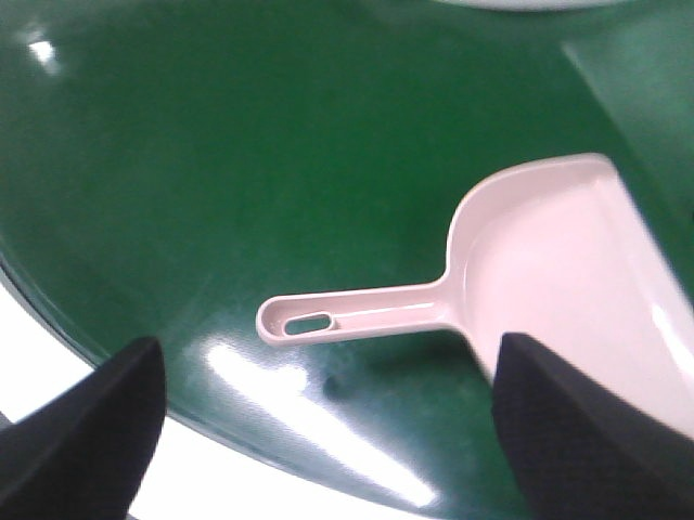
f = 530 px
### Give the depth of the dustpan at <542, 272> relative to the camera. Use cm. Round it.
Roughly 41 cm from the viewpoint.

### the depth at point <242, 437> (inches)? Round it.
Its depth is about 15 in.

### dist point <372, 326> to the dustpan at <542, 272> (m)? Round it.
0.16 m

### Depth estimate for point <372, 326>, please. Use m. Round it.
Maybe 0.32 m.

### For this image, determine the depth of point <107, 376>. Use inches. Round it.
4 in, roughly.

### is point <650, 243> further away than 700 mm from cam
No

